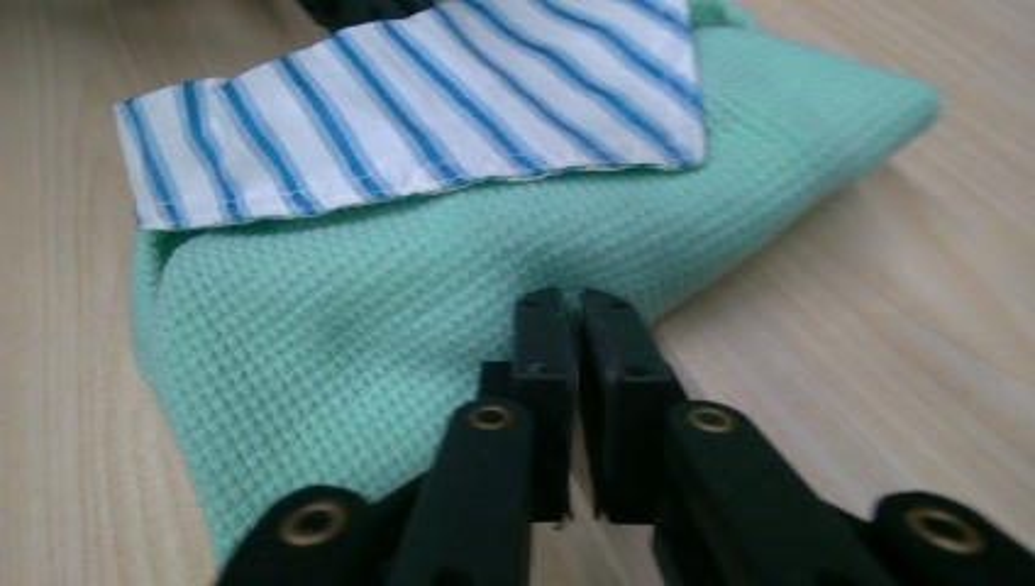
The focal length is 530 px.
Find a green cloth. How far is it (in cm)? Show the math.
Location: (320, 323)
Opposite edges: (162, 405), (930, 88)
Span in the image = sqrt((930 - 162)^2 + (405 - 88)^2) = 831 px
Actual span: about 14.6 cm
Depth = focal length * actual span / span in the image = 530 * 14.6 / 831 = 9.3 cm
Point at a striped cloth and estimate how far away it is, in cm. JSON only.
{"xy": [484, 91], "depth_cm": 10.1}
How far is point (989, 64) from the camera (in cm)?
15.0
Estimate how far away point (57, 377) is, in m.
0.13
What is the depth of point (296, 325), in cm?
8.5
